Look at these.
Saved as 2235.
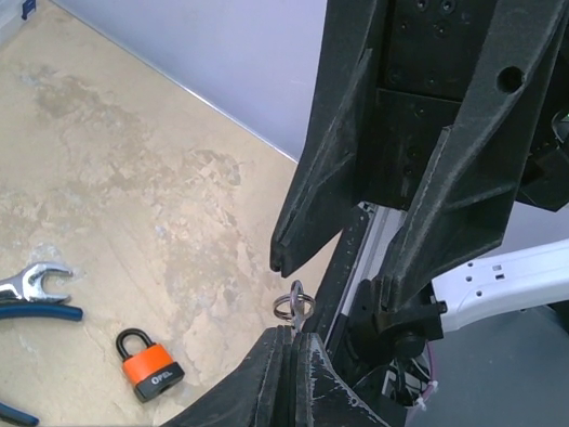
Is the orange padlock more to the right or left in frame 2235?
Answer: left
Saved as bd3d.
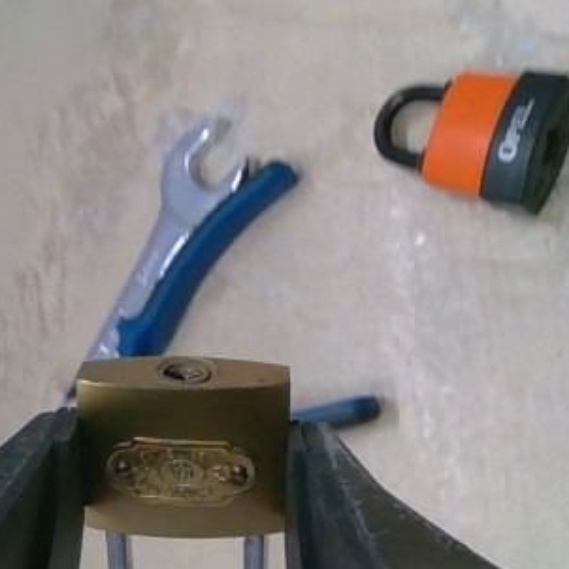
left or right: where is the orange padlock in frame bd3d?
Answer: right
